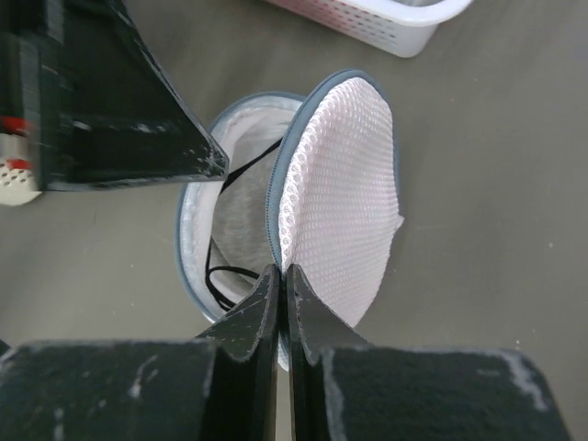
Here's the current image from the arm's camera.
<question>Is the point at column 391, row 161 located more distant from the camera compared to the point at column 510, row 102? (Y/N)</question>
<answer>N.</answer>
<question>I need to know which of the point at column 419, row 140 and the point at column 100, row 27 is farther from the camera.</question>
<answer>point at column 419, row 140</answer>
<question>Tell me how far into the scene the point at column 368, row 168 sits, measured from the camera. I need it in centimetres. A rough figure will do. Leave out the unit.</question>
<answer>21</answer>
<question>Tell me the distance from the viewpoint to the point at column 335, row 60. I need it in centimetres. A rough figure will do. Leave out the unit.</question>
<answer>37</answer>
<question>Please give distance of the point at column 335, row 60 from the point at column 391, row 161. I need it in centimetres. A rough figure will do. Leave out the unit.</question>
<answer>19</answer>
